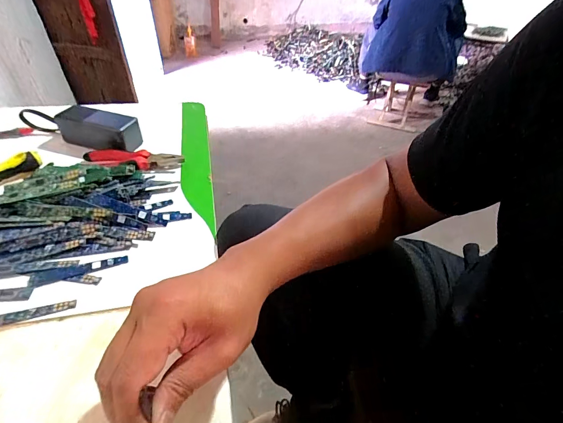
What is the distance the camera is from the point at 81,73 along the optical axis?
60.41 inches

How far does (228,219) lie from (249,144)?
1338mm

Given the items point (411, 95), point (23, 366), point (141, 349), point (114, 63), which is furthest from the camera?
point (411, 95)

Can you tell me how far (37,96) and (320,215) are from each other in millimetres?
1502

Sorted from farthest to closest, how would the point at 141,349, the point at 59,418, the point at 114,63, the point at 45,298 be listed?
the point at 114,63, the point at 45,298, the point at 59,418, the point at 141,349

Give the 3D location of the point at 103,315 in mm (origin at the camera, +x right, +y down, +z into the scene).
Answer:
(-180, 105, 327)

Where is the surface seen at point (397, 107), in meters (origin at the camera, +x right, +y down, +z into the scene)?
(0.783, -0.700, 2.183)

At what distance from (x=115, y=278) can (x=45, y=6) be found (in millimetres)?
1679

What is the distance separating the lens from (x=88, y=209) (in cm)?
41.2

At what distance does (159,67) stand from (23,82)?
134.8cm

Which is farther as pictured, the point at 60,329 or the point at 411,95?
the point at 411,95

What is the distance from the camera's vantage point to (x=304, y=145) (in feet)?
5.988

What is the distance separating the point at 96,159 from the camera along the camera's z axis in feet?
1.732

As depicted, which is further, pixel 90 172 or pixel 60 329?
pixel 90 172

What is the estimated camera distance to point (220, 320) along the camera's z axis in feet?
0.725

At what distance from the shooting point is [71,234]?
0.395 m

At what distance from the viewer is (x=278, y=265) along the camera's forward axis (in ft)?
0.925

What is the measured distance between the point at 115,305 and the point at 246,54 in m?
2.618

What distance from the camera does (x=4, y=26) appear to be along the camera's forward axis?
3.778 ft

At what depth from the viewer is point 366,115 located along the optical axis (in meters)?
2.080

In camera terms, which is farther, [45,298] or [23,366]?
[45,298]

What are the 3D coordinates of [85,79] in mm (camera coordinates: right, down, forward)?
(-945, -635, 1564)

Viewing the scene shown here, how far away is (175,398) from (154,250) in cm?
23.1
